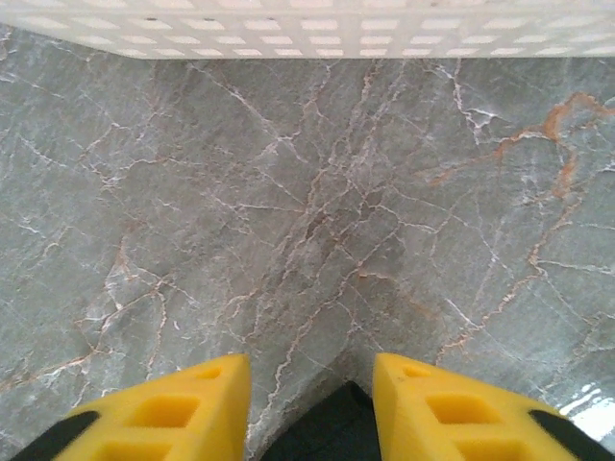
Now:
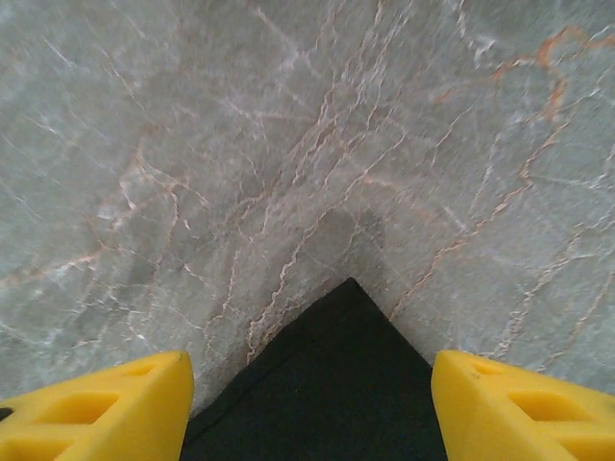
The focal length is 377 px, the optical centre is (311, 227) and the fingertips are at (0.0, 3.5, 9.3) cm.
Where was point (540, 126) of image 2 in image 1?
[550, 206]
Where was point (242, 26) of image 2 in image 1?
[220, 110]
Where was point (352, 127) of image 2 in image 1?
[342, 216]
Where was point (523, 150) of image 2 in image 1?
[531, 233]
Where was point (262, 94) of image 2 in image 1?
[245, 184]
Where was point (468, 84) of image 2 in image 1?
[468, 163]
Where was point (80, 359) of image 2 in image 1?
out of view
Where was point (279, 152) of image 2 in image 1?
[266, 245]
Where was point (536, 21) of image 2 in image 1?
[541, 89]
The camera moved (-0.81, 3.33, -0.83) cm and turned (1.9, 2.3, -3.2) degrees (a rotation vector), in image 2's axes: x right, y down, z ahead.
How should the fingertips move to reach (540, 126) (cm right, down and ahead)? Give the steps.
In image 1: (550, 206)
Lens distortion: small
Without the rotation = (550, 206) rotated by (-1.9, -2.3, 3.2) degrees = (530, 231)
Parallax in y = 231 - 126 = 105 px
Pixels from centre = 231 - 227 = 4 px
Depth = (focal length · move down - pixels from centre · move ahead) / parallax = (377 · 3.33 - 4 · (-0.83)) / 105 = (1255.41 - (-3.32)) / 105 = 1258.73 / 105 = 12.0 cm
Right of the camera = (x - centre x) · depth / focal length = (540 - 311) · 12.0 / 377 = 7.3 cm
Down from the camera = (y - centre y) · depth / focal length = (126 - 227) · 12.0 / 377 = -3.2 cm
From the fingertips = (right, down, depth) - fingertips = (7.3, -3.2, 12.0) - (0.0, 3.5, 9.3) = (7.3, -6.7, 2.7) cm
Would closing now pinch that exact spot? no
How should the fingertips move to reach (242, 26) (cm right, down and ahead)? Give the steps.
In image 1: (220, 110)
Lens distortion: small
Without the rotation = (220, 110) rotated by (-1.9, -2.3, 3.2) degrees = (211, 117)
Parallax in y = 117 - 26 = 91 px
Pixels from centre = 117 - 227 = -110 px
Depth = (focal length · move down - pixels from centre · move ahead) / parallax = (377 · 3.33 - (-110) · (-0.83)) / 91 = (1255.41 - 91.3) / 91 = 1164.11 / 91 = 12.8 cm
Right of the camera = (x - centre x) · depth / focal length = (242 - 311) · 12.8 / 377 = -2.3 cm
Down from the camera = (y - centre y) · depth / focal length = (26 - 227) · 12.8 / 377 = -6.8 cm
From the fingertips = (right, down, depth) - fingertips = (-2.3, -6.8, 12.8) - (0.0, 3.5, 9.3) = (-2.3, -10.3, 3.5) cm
Would closing now pinch that exact spot? no
